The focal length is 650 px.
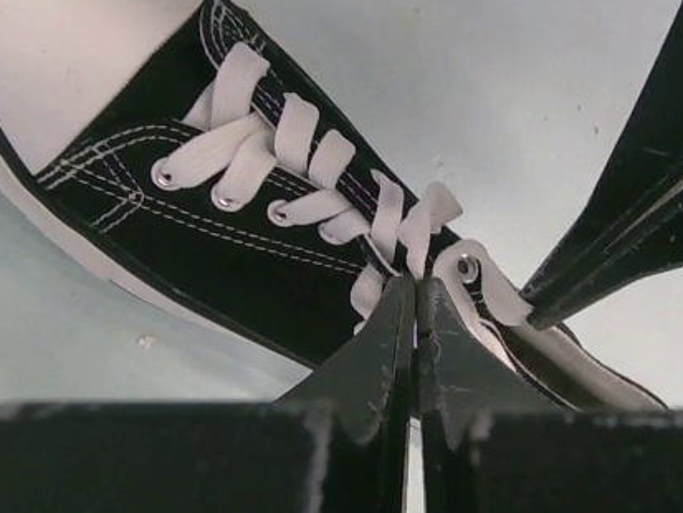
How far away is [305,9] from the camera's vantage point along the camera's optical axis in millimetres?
235

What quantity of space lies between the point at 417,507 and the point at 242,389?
14.0cm

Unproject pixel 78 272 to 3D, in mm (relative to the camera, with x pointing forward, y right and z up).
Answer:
(215, -82, -5)

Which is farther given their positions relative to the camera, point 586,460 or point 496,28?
point 496,28

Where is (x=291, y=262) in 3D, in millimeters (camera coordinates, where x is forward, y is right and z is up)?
(201, -15, -2)

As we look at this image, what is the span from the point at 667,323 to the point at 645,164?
20.9 centimetres

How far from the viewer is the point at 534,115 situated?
0.269m

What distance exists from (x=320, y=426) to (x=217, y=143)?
0.149 metres

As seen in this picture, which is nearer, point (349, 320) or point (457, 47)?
point (349, 320)

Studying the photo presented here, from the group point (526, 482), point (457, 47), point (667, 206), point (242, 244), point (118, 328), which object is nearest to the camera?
point (526, 482)

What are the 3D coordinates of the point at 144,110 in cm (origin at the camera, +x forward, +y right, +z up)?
(17.8, -5.2, 3.9)

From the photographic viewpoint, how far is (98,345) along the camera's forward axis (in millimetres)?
218

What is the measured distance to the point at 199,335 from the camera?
22.8cm

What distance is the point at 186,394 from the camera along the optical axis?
227 millimetres

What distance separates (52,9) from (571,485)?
0.180m

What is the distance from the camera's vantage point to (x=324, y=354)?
0.214m

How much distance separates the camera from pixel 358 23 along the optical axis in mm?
242

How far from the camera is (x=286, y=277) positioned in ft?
0.666

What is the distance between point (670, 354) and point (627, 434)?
11.98 inches

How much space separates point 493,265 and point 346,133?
0.056m

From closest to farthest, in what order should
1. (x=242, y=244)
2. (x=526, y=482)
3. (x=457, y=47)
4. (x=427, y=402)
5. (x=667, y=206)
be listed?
(x=526, y=482) → (x=427, y=402) → (x=667, y=206) → (x=242, y=244) → (x=457, y=47)

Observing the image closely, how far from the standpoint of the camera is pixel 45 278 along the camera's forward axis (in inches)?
8.36

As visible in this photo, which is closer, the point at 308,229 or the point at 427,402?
the point at 427,402
